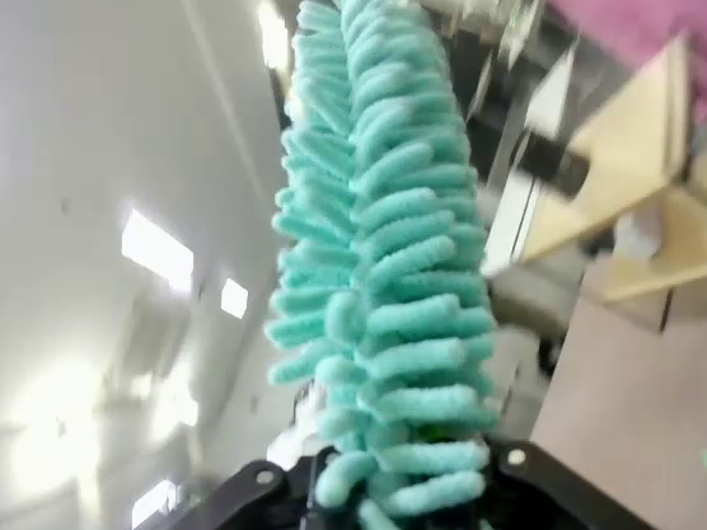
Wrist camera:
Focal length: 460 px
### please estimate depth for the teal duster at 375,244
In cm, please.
11

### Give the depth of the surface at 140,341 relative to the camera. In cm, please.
235

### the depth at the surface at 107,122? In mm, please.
1678

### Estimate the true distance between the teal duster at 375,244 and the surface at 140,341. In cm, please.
256

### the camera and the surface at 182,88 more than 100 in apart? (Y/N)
N.

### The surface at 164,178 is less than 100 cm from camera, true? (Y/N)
N.

